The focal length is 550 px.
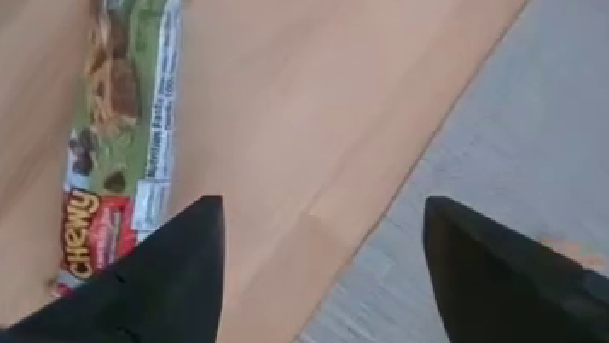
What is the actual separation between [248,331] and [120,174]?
0.09 metres

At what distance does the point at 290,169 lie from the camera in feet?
0.78

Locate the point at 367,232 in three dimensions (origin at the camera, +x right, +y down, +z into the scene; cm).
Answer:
(2.7, 2.7, 25.2)

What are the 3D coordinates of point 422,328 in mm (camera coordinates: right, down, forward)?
(53, 72, 265)

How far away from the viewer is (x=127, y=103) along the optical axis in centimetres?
19.5

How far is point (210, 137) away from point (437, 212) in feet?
0.46

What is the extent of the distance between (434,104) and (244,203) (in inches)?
3.89

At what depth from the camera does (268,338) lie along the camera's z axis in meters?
0.24

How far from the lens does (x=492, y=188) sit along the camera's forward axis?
0.27m

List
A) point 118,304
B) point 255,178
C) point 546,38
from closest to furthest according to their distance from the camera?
point 118,304
point 255,178
point 546,38

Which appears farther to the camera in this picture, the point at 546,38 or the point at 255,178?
the point at 546,38

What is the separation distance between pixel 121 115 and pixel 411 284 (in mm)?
150

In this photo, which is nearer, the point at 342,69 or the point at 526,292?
the point at 526,292

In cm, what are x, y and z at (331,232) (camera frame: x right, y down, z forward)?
(1.1, 2.6, 24.7)

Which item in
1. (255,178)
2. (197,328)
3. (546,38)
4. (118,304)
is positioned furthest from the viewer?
(546,38)

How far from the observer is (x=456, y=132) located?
26.4 centimetres

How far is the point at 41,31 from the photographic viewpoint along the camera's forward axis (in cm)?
20.2

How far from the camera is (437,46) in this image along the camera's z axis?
0.26 m

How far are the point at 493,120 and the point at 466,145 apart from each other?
1.9 cm

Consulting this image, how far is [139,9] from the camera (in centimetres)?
19.2

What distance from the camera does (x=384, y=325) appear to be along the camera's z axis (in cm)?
25.8

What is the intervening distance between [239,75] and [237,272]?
82 millimetres

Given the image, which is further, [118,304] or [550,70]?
[550,70]
